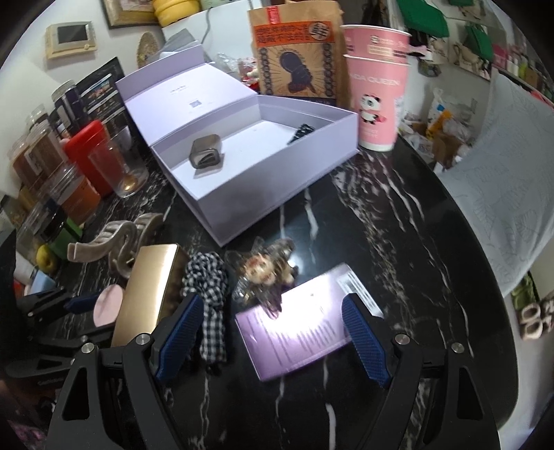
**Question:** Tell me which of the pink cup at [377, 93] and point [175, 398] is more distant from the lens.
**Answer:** The pink cup at [377, 93] is further away.

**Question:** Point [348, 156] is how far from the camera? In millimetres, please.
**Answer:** Roughly 255 millimetres from the viewpoint.

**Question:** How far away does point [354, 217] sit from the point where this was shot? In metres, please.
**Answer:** The camera is 0.194 metres from point [354, 217].

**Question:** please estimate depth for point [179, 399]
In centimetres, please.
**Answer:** 11.5 centimetres.

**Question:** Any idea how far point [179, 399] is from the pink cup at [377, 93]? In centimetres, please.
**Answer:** Roughly 36.0 centimetres in a straight line.

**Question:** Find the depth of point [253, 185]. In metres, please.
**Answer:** Approximately 0.185 metres.

